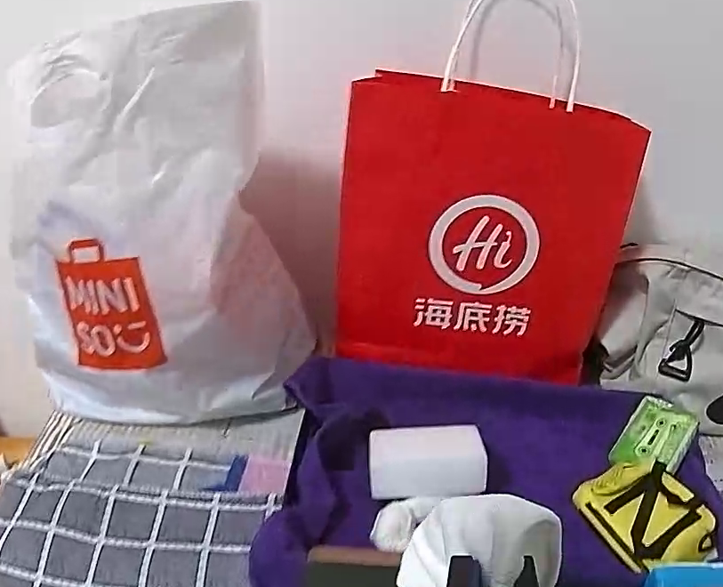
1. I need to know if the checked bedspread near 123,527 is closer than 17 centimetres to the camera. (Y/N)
N
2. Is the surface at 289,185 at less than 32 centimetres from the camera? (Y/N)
N
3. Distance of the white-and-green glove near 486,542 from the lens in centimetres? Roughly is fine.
11
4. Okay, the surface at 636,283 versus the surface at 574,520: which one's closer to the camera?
surface at 574,520
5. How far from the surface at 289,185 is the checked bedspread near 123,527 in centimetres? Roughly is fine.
34
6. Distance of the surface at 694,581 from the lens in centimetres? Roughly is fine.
25
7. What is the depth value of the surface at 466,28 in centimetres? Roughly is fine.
45
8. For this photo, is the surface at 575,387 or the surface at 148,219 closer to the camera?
surface at 148,219
